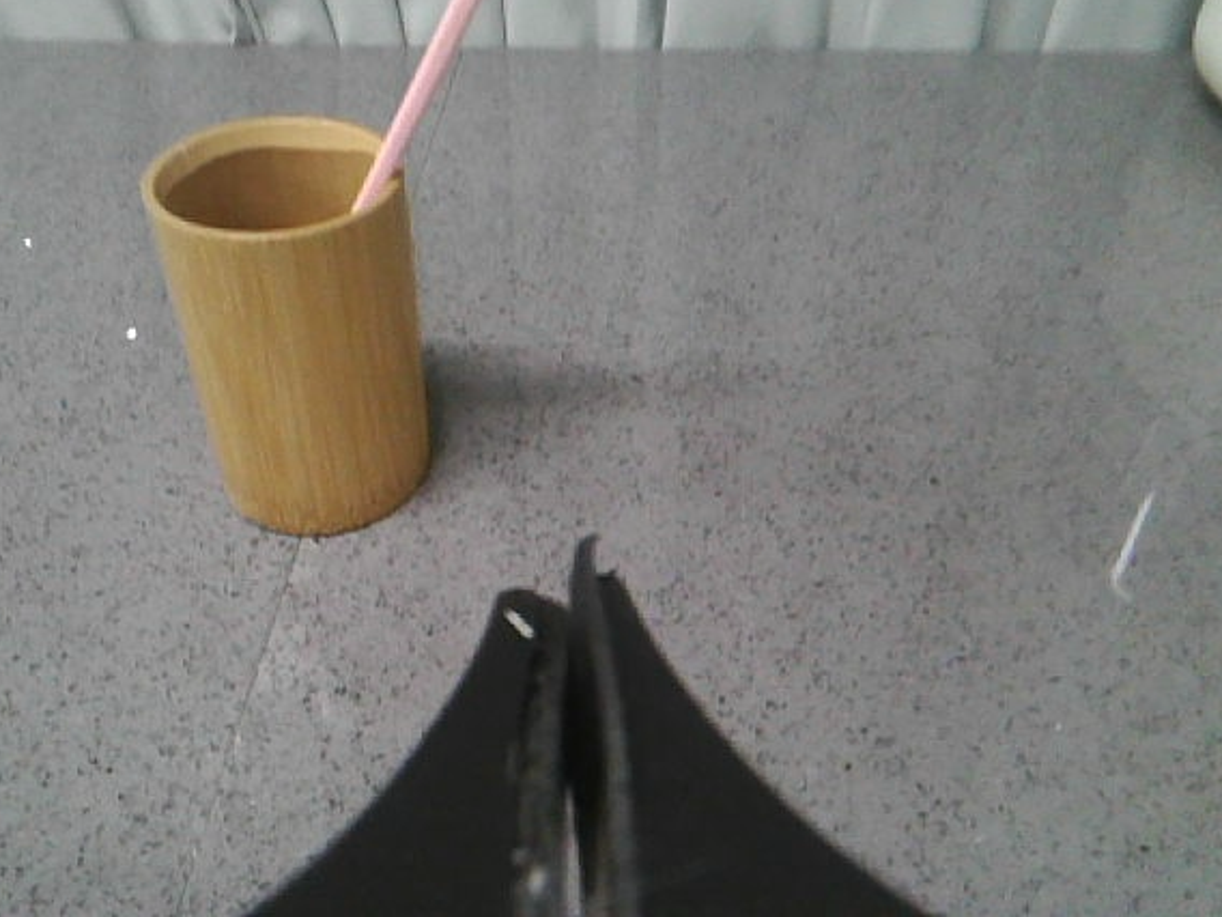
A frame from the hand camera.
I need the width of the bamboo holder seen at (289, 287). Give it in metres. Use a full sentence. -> Measured across, the bamboo holder seen at (289, 287) comes to 0.079 metres.
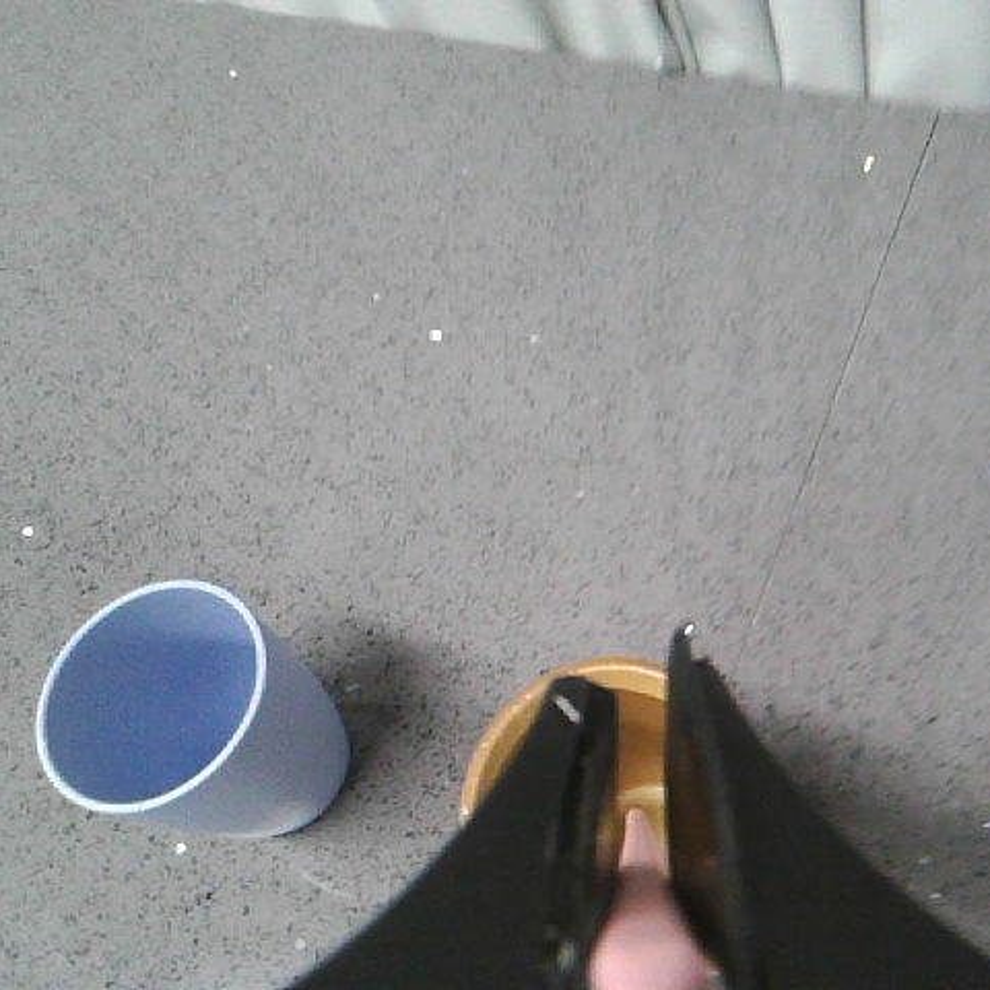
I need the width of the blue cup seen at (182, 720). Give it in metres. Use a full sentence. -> Measured across, the blue cup seen at (182, 720) comes to 0.076 metres.
